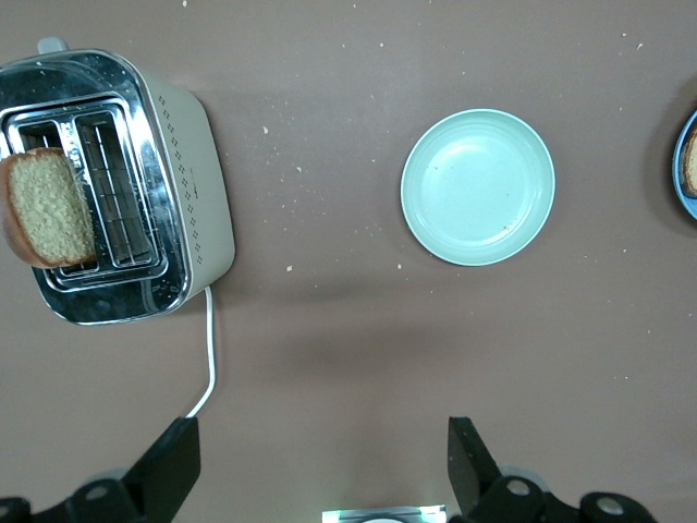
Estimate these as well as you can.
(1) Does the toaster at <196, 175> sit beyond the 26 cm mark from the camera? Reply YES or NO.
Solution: YES
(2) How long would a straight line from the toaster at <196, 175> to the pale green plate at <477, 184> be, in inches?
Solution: Straight line: 13.7 in.
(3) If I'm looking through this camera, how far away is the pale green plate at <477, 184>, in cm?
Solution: It's 55.5 cm away.
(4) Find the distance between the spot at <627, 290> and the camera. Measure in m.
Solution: 0.589 m or so.
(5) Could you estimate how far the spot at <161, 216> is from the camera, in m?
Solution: 0.389 m.
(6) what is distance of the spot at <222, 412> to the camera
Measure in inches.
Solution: Looks like 24.7 in.
